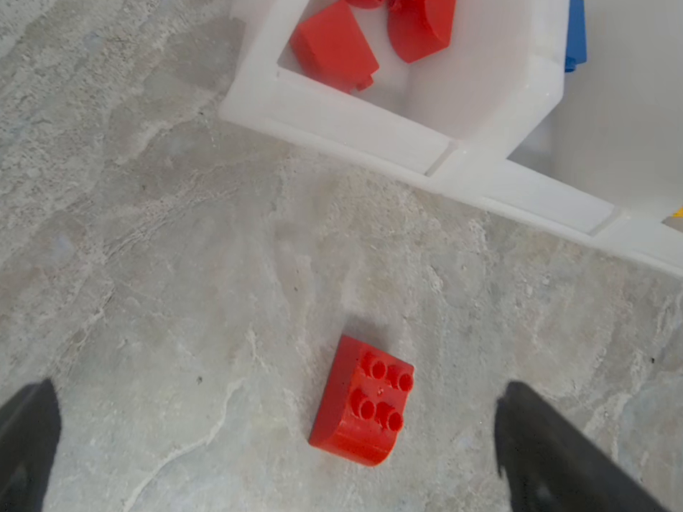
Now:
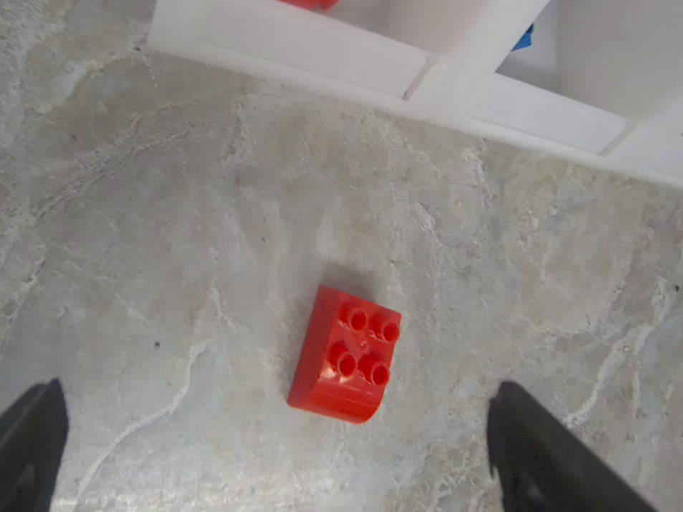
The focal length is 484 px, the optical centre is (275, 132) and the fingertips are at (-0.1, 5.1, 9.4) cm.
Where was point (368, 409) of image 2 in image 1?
[380, 453]
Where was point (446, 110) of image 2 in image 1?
[460, 186]
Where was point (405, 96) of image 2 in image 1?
[428, 173]
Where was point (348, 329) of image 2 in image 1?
[368, 376]
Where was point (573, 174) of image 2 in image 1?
[563, 249]
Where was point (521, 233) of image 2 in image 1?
[517, 299]
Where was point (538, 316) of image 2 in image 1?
[529, 377]
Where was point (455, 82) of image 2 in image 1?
[471, 164]
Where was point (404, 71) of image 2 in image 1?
[429, 152]
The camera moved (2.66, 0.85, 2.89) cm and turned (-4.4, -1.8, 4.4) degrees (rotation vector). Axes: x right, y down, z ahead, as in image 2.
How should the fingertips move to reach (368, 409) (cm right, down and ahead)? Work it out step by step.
In image 1: (380, 453)
Lens distortion: small
With the camera's turn undone = (380, 453) rotated by (4.4, 1.8, -4.4) degrees = (413, 395)
Shift in x = 413 - 368 = 45 px
Pixels from centre = 413 - 275 = 138 px
Depth = (focal length * move right - pixels from centre * move ahead) / shift = (484 * 2.66 - 138 * 2.89) / 45 = (1287.44 - 398.82) / 45 = 888.62 / 45 = 19.7 cm
Right of the camera ≈ 3.8 cm
Down from the camera ≈ 10.5 cm
Offset = (right, down, depth) - fingertips = (3.8, 10.5, 19.7) - (-0.1, 5.1, 9.4) = (3.9, 5.4, 10.3) cm
Between the fingers? no
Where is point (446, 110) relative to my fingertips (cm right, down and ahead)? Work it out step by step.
In image 1: (460, 186)
Lens distortion: small
With the camera's turn undone = (460, 186) rotated by (4.4, 1.8, -4.4) degrees = (479, 134)
Shift in x = 479 - 446 = 33 px
Pixels from centre = 479 - 275 = 204 px
Depth = (focal length * move right - pixels from centre * move ahead) / shift = (484 * 2.66 - 204 * 2.89) / 33 = (1287.44 - 589.56) / 33 = 697.88 / 33 = 21.1 cm
Right of the camera = (x - centre x) * depth / focal length = (446 - 275) * 21.1 / 484 = 7.5 cm
Down from the camera = (y - centre y) * depth / focal length = (110 - 132) * 21.1 / 484 = -1.0 cm
Offset = (right, down, depth) - fingertips = (7.5, -1.0, 21.1) - (-0.1, 5.1, 9.4) = (7.6, -6.1, 11.7) cm
Between the fingers? no
